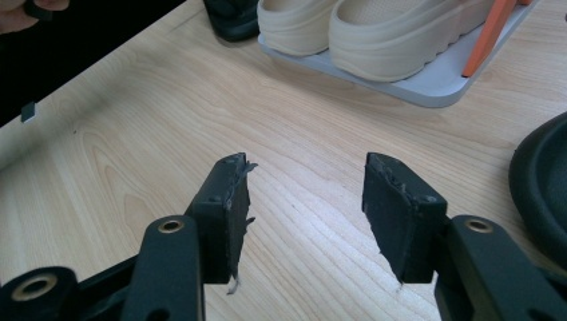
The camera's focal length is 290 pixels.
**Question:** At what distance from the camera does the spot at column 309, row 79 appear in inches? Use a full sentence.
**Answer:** The distance between the lens and the spot at column 309, row 79 is 11.9 in.

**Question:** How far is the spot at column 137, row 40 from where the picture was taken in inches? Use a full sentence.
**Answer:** The estimated depth of the spot at column 137, row 40 from the camera is 19.2 in.

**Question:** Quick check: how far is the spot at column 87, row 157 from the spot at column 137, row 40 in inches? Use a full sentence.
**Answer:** The spot at column 87, row 157 and the spot at column 137, row 40 sit about 10.0 in from each other.

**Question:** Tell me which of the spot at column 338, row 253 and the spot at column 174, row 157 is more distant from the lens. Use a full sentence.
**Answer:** Of the spot at column 338, row 253 and the spot at column 174, row 157, the more remote from the camera is the spot at column 174, row 157.

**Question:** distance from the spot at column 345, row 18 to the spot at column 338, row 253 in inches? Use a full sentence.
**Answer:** Going straight from the spot at column 345, row 18 to the spot at column 338, row 253 covers 7.7 in.

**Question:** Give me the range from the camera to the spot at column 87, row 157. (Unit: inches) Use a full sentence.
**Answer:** From the viewpoint of this photo, the spot at column 87, row 157 is 13.1 in away.

